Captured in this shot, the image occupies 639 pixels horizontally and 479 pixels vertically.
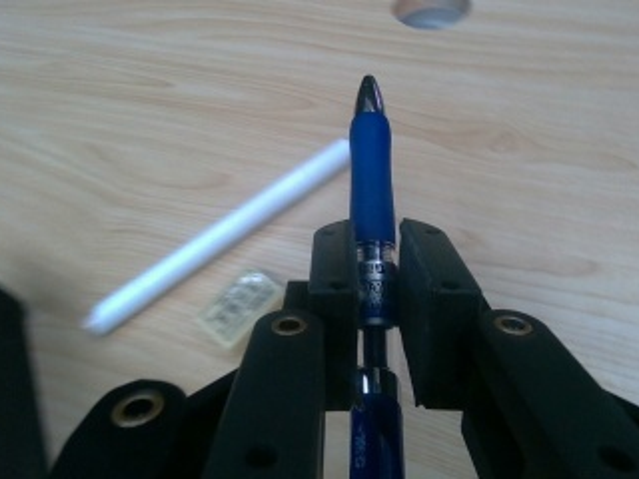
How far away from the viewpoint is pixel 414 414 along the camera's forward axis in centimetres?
15.7

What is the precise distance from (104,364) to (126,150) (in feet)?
0.411

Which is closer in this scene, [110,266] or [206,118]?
[110,266]

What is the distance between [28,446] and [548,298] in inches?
8.37

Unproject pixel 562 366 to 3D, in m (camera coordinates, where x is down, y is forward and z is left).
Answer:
(0.019, 0.062, -0.035)

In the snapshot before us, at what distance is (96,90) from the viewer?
0.287m

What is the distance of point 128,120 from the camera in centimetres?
26.6

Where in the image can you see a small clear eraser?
(238, 306)

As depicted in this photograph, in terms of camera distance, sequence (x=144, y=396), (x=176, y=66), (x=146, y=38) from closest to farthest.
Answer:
(x=144, y=396) → (x=176, y=66) → (x=146, y=38)

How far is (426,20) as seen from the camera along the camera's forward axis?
0.274 meters

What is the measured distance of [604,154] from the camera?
200 mm

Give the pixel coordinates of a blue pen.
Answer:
(372, 188)

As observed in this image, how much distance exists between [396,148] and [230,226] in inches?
3.63

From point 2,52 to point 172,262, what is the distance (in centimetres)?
26.5

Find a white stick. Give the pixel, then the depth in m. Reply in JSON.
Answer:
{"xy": [218, 234], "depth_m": 0.200}

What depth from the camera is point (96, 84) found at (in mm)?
291

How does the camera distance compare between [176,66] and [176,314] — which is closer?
[176,314]

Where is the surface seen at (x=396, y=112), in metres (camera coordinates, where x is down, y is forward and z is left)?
(-0.069, 0.234, -0.042)

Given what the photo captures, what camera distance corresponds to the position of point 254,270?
7.24 inches

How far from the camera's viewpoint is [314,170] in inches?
8.28
